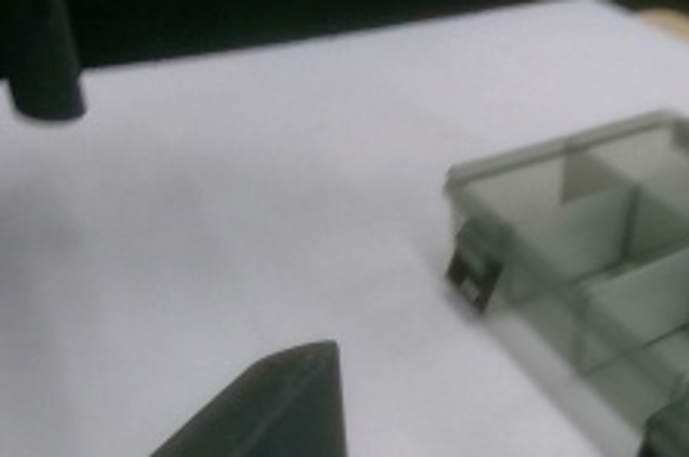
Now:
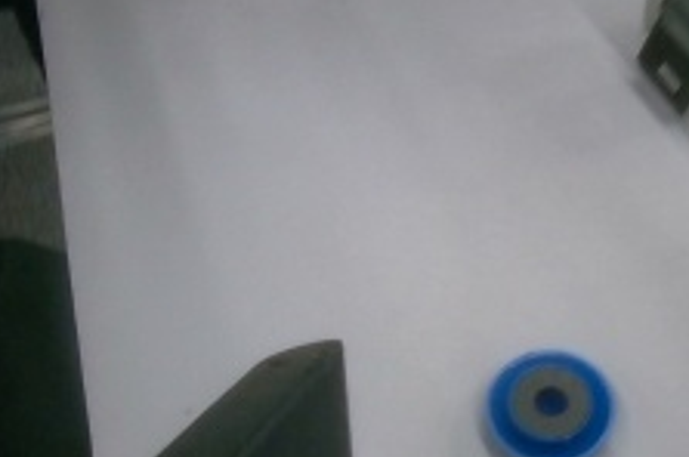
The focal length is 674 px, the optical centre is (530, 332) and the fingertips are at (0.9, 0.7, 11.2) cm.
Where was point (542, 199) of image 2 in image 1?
[367, 390]
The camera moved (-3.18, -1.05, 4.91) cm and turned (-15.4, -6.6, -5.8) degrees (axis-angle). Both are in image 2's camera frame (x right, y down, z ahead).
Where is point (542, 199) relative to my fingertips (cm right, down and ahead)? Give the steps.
Same point in image 1: (367, 390)
Lens distortion: small
Corrected for the turn = (367, 390) rotated by (15.4, 6.6, 5.8) degrees = (450, 195)
Disparity in x = 450 - 542 = -92 px
Pixels from centre = 450 - 530 = -80 px
Depth = (focal length * move right - pixels from centre * move ahead) / disparity = (674 * (-3.18) - (-80) * 4.91) / (-92) = (-2143.32 - (-392.8)) / (-92) = -1750.52 / (-92) = 19.0 cm
Right of the camera = (x - centre x) * depth / focal length = (542 - 530) * 19.0 / 674 = 0.3 cm
Down from the camera = (y - centre y) * depth / focal length = (199 - 332) * 19.0 / 674 = -3.7 cm
Offset = (right, down, depth) - fingertips = (0.3, -3.7, 19.0) - (0.9, 0.7, 11.2) = (-0.6, -4.4, 7.8) cm
Between the fingers? no
